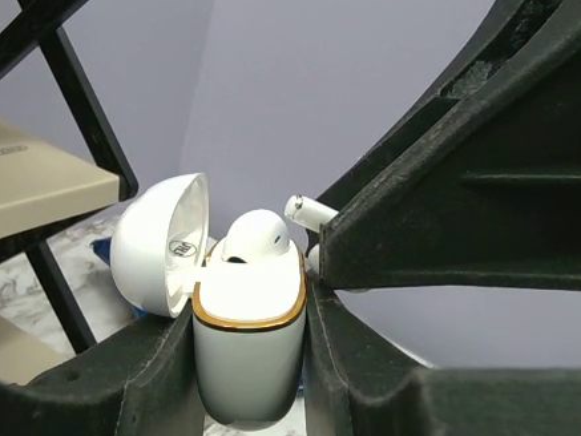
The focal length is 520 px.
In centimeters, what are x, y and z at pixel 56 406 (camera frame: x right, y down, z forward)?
(-2.0, 1.6, 4.3)

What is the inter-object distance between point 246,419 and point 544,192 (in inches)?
3.06

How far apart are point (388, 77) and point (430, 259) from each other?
0.625 metres

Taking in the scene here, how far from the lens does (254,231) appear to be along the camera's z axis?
12.1 centimetres

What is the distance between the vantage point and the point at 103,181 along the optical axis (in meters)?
0.392

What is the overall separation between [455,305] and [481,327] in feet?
0.147

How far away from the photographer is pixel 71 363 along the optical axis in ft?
0.268

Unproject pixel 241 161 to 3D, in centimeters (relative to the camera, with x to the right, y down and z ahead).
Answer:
(-8.1, -9.3, 85.8)

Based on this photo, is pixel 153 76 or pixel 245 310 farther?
pixel 153 76

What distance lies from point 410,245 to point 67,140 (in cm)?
68.9

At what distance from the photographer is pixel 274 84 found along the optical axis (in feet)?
2.602

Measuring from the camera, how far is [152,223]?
0.095m

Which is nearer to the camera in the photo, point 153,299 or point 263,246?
point 153,299

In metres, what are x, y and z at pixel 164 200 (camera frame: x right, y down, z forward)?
(-0.025, -0.004, 0.103)

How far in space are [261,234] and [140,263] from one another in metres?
0.036

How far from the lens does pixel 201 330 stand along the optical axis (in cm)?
9.7

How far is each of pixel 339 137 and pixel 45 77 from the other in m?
0.399

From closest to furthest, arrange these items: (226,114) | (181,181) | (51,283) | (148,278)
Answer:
(148,278), (181,181), (51,283), (226,114)

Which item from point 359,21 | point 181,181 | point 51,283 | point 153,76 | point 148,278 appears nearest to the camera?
point 148,278

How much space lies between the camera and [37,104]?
64.8 centimetres

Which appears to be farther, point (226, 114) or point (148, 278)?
point (226, 114)

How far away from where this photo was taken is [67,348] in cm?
54.3

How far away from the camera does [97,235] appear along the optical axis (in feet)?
2.522
